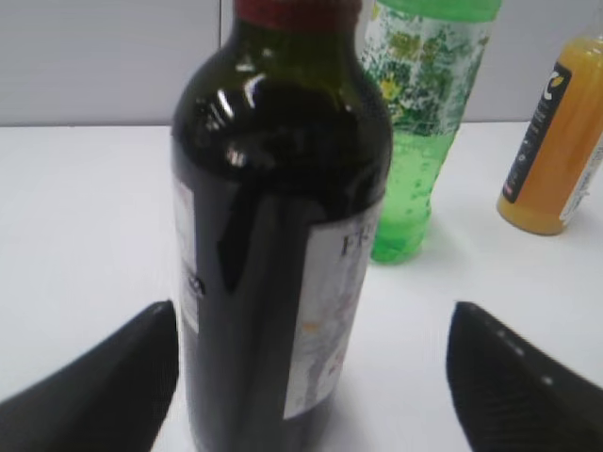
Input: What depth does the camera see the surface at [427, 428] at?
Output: 20.1 cm
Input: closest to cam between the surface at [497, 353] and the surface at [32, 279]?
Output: the surface at [497, 353]
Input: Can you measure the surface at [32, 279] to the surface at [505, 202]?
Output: 32.4 cm
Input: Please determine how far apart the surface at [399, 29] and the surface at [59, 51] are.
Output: 29.7 cm
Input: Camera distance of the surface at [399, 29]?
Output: 21.8 cm
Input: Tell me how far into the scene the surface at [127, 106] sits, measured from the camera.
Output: 41.8 cm
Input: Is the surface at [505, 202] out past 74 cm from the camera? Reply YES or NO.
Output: NO
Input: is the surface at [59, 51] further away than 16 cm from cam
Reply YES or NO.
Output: YES
